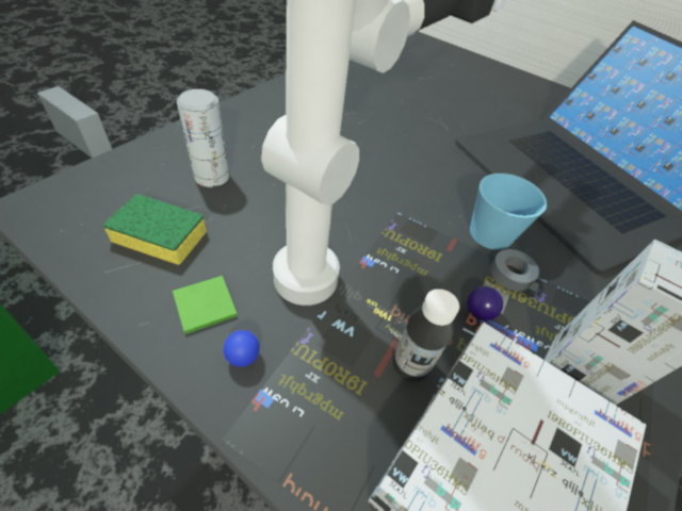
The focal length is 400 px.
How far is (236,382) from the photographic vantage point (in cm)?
41.5

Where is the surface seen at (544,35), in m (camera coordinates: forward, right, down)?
(0.943, 0.484, -0.525)

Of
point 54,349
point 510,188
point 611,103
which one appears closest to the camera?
point 510,188

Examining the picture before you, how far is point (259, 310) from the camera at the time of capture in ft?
1.558

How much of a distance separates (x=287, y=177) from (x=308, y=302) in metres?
0.177

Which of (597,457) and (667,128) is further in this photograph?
(667,128)

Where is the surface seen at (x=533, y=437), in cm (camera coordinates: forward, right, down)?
(34.2, 16.7, 15.7)

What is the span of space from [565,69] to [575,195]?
47.7 cm

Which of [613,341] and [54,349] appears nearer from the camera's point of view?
[613,341]

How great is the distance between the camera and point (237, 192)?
0.608 metres

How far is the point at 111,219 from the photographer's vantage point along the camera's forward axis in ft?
1.654

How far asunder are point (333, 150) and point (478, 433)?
0.272 metres

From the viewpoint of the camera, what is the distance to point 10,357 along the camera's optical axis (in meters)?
1.148

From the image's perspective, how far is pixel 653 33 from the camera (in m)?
0.703

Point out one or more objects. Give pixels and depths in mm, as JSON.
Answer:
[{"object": "bottle", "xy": [425, 335], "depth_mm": 367}, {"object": "can", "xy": [204, 136], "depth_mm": 539}, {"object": "ball", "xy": [485, 303], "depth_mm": 466}]

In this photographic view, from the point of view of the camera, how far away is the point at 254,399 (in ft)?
1.329

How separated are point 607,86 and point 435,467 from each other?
779 millimetres

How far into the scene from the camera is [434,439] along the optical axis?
33.3cm
